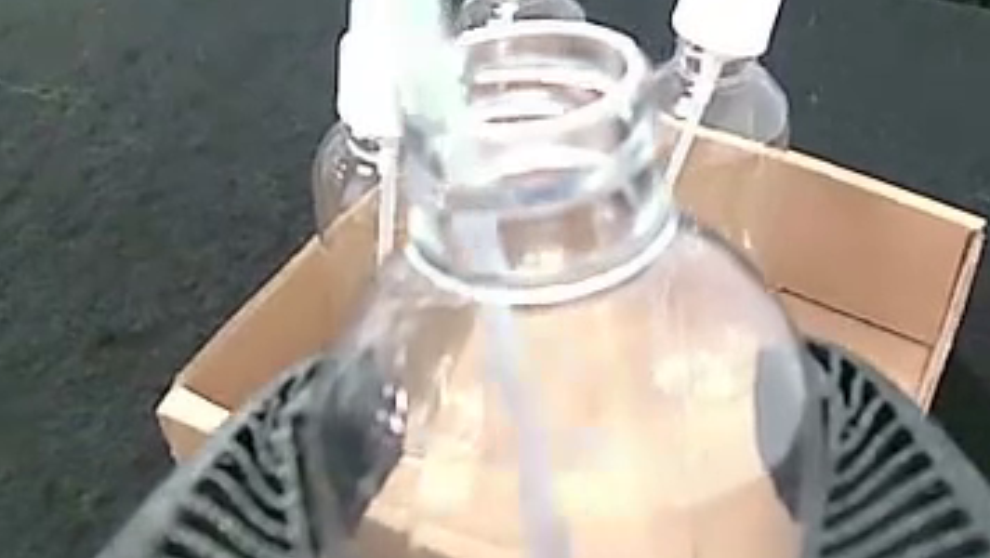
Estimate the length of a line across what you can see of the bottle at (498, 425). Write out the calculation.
Real size: about 4.4 cm
Opposite edges: (310, 425), (821, 425)
Apparent size = 821 - 310 = 511 px
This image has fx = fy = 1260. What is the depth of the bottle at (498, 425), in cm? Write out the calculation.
Distance = focal length * real size / apparent size = 1260 * 4.4 / 511 = 10.8 cm
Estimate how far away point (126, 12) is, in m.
0.452
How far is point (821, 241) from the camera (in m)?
0.365
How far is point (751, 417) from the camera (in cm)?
10.8
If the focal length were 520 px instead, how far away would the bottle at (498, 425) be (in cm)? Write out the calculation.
Distance = focal length * real size / apparent size = 520 * 4.4 / 511 = 4.5 cm
